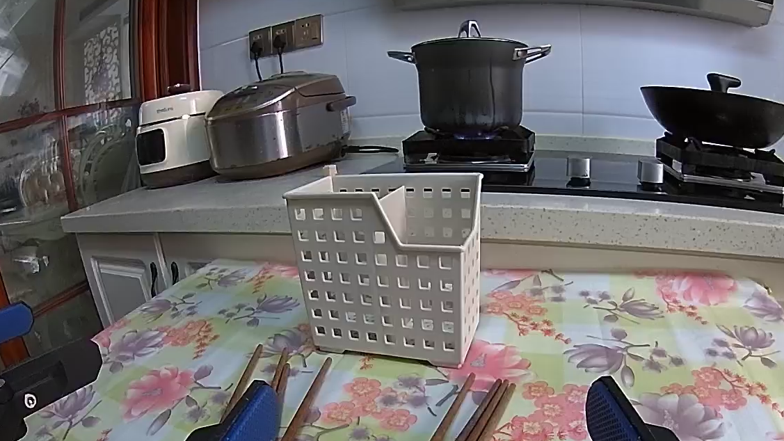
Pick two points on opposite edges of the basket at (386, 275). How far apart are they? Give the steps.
Physical span: about 16.1 cm
Edges: (383, 177), (383, 355)
Apparent span = 355 - 177 = 178 px
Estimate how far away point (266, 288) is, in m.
0.526
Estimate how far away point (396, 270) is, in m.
0.329
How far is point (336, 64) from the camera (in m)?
1.054
